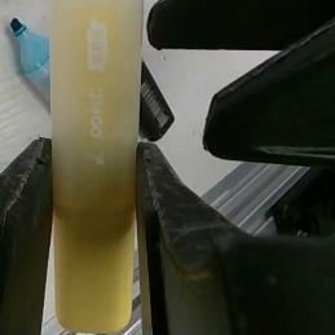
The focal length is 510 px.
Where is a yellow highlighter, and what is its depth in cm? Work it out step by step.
Location: (95, 92)
Edges: (52, 132), (137, 132)
Span in pixels = 137 - 52 = 85 px
Physical span ≈ 2.3 cm
Depth = focal length × physical span / span in pixels = 510 × 2.3 / 85 = 13.8 cm
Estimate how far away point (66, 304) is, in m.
0.146
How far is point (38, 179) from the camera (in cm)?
11.3
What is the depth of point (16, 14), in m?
0.254
